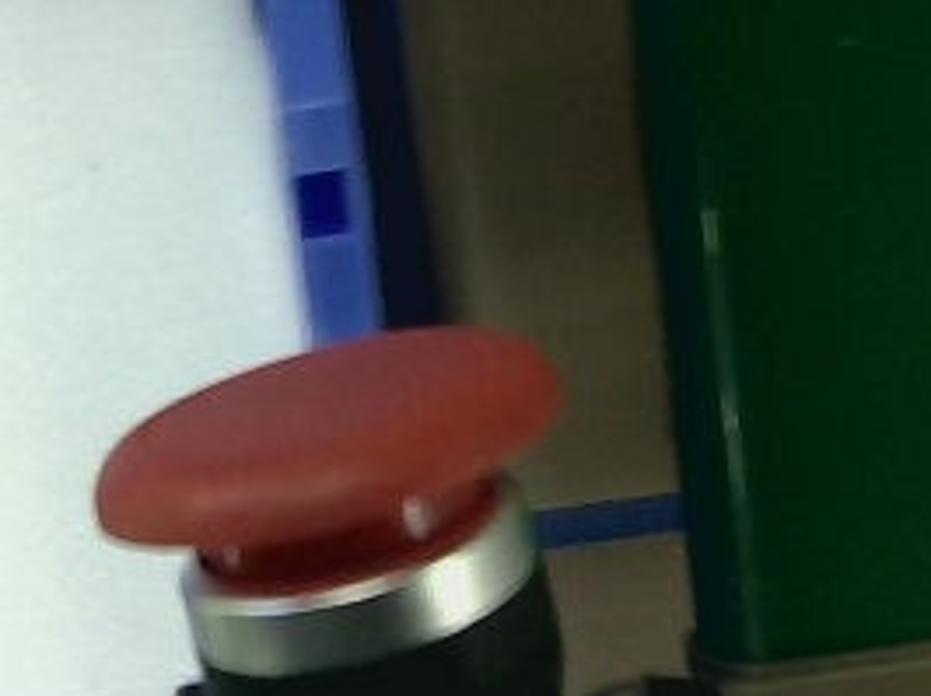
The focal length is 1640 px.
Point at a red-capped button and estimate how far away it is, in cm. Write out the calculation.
Pixel: (337, 463)
Edges: (105, 527), (558, 404)
Apparent span = √((558 - 105)² + (527 - 404)²) = 469 px
Real span ≈ 4.3 cm
Depth = focal length × real span / apparent span = 1640 × 4.3 / 469 = 15.0 cm
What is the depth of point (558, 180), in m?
0.397
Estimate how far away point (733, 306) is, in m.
0.336
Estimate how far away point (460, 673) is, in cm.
13.5
